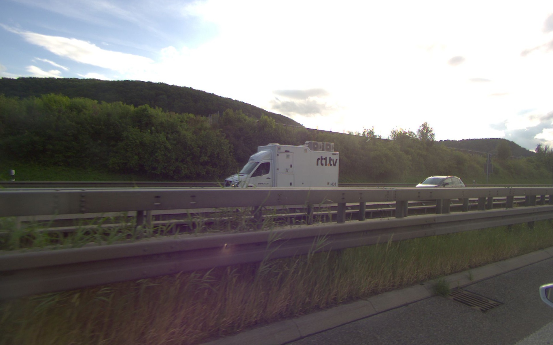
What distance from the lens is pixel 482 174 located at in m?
54.4

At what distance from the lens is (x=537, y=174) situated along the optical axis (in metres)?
71.7

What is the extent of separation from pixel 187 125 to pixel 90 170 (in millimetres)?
8105

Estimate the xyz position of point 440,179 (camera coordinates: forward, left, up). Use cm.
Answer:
(4393, -2514, -69)

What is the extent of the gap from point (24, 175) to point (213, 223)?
69.0 ft

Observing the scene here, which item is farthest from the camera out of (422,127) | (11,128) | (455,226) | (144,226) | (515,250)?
(422,127)

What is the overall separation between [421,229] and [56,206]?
15.2ft

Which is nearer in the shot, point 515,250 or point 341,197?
point 341,197

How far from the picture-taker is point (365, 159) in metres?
35.1

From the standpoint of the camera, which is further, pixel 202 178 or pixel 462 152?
pixel 462 152

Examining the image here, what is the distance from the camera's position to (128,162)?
20.7m

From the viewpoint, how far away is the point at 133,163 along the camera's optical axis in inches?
832

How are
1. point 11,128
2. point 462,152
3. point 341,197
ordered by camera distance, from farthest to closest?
point 462,152
point 11,128
point 341,197

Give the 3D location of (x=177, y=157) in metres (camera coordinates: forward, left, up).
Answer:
(22.48, 8.01, 1.30)

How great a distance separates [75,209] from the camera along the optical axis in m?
2.34

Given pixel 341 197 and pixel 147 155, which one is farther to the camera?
pixel 147 155

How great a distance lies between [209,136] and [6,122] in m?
13.3

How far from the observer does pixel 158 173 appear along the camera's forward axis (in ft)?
72.2

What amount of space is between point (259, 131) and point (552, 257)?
24960 millimetres

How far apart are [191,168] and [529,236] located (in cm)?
2101

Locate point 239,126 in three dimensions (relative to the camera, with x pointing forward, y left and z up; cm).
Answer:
(2908, 399, 479)

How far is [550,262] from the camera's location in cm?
512

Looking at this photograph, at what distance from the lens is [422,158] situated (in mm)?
44553
